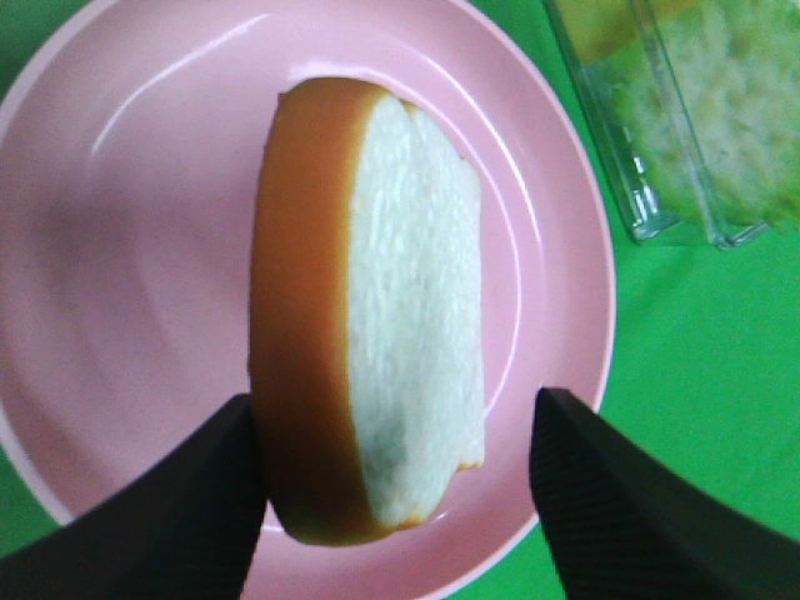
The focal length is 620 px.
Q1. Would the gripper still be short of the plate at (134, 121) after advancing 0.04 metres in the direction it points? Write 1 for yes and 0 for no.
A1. 1

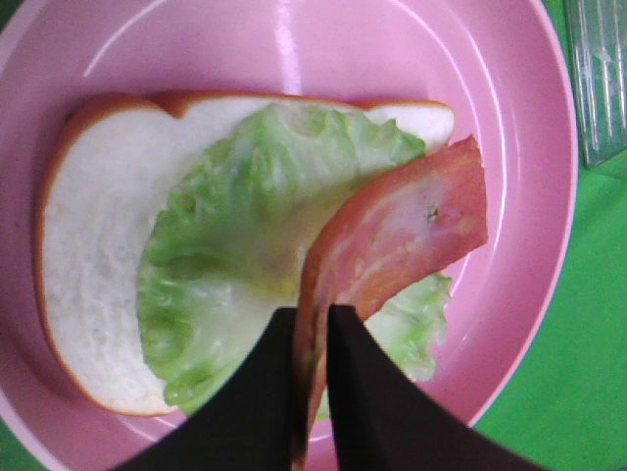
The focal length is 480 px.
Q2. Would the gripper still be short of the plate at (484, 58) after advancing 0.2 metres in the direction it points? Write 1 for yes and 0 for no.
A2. 0

